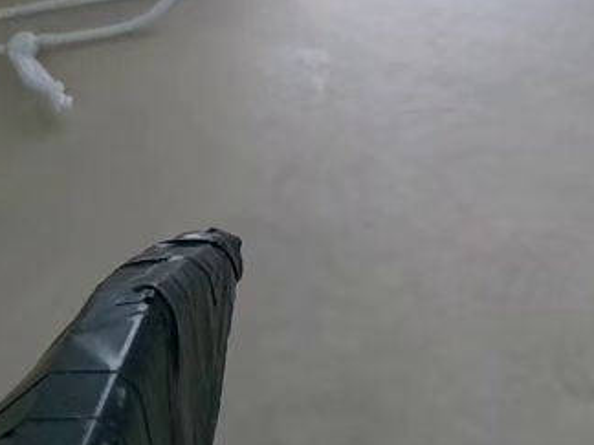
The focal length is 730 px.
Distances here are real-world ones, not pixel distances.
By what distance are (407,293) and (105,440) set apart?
0.099 meters

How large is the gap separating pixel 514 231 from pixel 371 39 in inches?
3.03

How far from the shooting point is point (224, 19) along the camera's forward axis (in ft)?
0.702

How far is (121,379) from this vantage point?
65 millimetres

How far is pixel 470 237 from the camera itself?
0.525 ft

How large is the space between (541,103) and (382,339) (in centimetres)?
8.3

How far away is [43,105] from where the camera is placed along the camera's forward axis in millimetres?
192

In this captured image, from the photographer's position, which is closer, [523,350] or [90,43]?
[523,350]

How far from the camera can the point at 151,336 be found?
7.1 cm

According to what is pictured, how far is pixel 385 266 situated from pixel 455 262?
0.015 metres

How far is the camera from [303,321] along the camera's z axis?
0.148m

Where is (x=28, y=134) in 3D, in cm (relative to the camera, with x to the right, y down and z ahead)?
(-6.7, -2.2, 18.6)

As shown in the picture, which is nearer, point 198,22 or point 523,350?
point 523,350

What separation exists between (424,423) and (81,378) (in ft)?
0.272

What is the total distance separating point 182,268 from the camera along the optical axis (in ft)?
0.280

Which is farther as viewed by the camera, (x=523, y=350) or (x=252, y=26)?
(x=252, y=26)

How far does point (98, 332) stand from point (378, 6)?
170 mm

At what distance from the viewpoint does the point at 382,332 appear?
0.479ft

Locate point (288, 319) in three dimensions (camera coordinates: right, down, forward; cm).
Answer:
(-0.1, 2.0, 14.9)

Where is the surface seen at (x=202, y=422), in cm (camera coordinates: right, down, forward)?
(-1.1, 2.3, 8.6)

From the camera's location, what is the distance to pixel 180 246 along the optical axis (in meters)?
0.093
